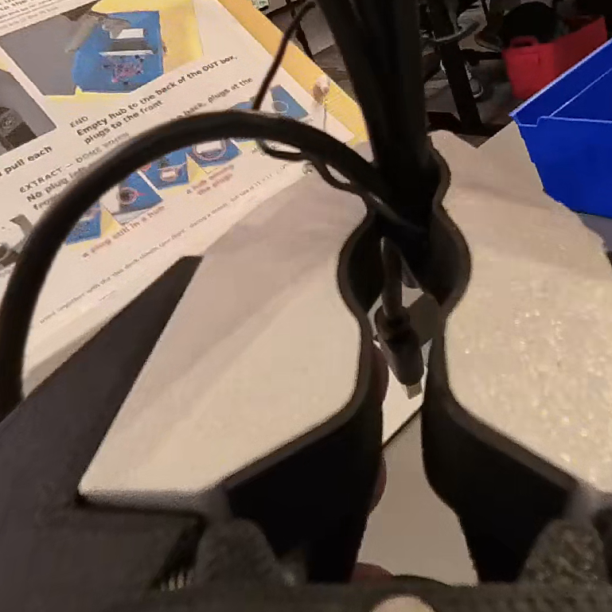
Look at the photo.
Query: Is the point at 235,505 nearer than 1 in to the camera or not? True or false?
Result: false
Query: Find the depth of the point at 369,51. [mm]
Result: approximately 90 mm
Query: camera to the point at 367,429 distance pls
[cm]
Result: approximately 7.8 cm
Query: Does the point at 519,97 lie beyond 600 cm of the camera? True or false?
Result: false
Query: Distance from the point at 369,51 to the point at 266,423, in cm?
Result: approximately 5.4 cm
